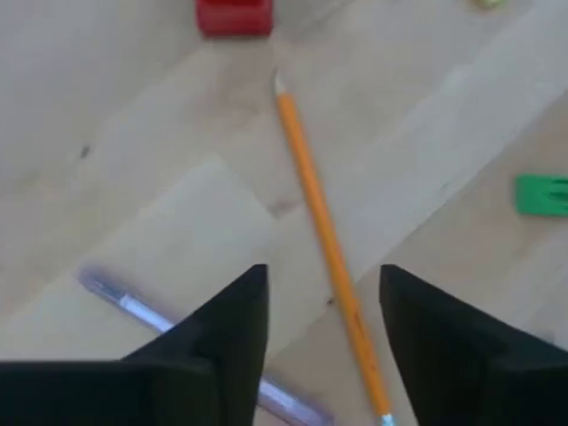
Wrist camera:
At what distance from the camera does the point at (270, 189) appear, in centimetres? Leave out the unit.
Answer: 18.6
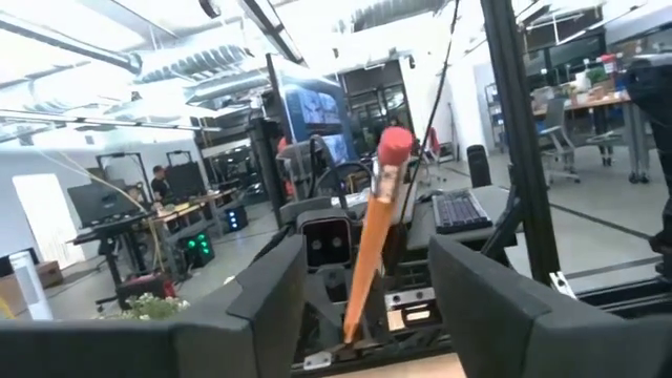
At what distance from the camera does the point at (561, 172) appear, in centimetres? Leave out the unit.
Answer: 509.8
